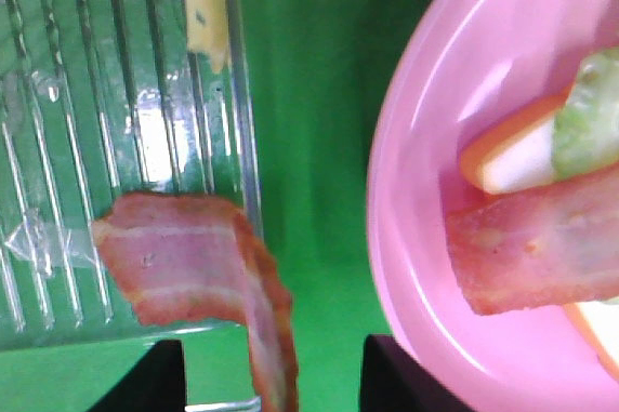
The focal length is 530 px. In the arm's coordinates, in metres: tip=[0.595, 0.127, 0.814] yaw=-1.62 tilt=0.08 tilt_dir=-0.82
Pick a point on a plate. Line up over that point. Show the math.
Plate: at (481, 58)
Going straight down, the gripper lands at: (270, 376)
Offset right in the image ≈ 0.071 m
Offset up in the image ≈ 0.071 m
Image right, in the arm's axes = (cos(yaw), sin(yaw)) = (cos(-1.62), sin(-1.62)) = (-0.049, -0.999)
Image up, in the arm's axes = (-sin(yaw), cos(yaw)) = (0.999, -0.049)
Move = offset right · image right + offset up · image up = 0.071 · (-0.049, -0.999) + 0.071 · (0.999, -0.049) = (0.067, -0.074) m
Target = tip + move = (0.595, 0.127) + (0.067, -0.074) = (0.662, 0.053) m
Length of the move = √(0.067² + (-0.074)²) = 0.100 m
Lined up to begin with (within 0.02 m)? 0.100 ≥ 0.02, so no
